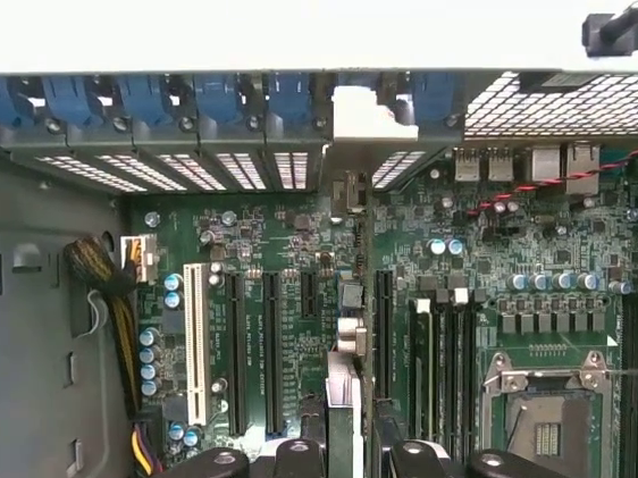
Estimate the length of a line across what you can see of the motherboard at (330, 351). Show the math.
True size: about 27.7 cm
Edge pixels: (142, 379), (632, 308)
Size in the image = sqrt((632 - 142)^2 + (379 - 308)^2) = 495 px
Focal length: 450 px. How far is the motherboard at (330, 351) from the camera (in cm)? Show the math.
Distance = focal length * true size / size in the image = 450 * 27.7 / 495 = 25.2 cm
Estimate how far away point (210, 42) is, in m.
0.095
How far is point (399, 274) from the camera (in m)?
0.249
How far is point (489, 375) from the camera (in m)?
0.252
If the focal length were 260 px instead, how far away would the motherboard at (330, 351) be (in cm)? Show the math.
Distance = focal length * true size / size in the image = 260 * 27.7 / 495 = 14.5 cm
